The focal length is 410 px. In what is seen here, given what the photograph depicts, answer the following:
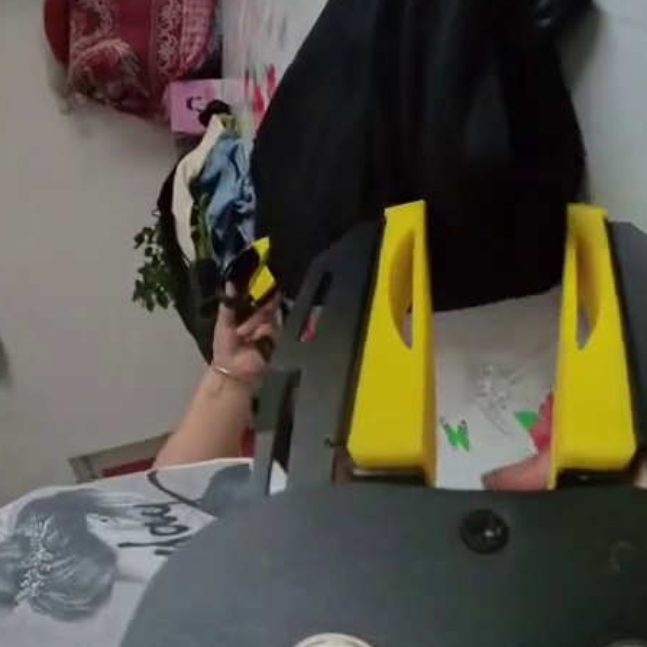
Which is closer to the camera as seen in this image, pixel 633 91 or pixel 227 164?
pixel 633 91

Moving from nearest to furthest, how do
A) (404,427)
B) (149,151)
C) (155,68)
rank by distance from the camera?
(404,427), (155,68), (149,151)

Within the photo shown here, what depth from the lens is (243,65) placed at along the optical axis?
80.1 centimetres

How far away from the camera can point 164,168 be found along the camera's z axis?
1.64 metres

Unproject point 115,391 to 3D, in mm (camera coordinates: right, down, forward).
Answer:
(-975, 347, 1858)

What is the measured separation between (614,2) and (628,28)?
0.01 m

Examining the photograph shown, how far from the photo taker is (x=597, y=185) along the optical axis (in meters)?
0.12

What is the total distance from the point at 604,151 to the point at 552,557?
13.1cm

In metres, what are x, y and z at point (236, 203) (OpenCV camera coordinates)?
(-0.146, -0.183, 0.646)

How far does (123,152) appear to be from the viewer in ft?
5.16

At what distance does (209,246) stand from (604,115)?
0.82 meters

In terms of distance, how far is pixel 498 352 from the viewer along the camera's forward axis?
0.662ft

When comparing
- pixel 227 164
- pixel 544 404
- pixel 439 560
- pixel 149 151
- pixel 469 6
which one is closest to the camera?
pixel 439 560

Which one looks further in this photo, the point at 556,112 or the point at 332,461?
the point at 556,112

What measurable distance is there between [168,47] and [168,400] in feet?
4.79

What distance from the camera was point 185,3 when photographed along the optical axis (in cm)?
112.5

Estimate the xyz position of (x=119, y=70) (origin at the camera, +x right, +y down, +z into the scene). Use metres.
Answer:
(-0.796, -0.804, 1.221)

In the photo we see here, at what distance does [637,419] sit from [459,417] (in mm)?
215

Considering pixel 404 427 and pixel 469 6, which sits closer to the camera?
pixel 404 427

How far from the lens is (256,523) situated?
0.06 m

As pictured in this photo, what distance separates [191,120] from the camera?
1.27 m

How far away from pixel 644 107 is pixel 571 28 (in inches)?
1.79

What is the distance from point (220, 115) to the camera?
0.98 metres
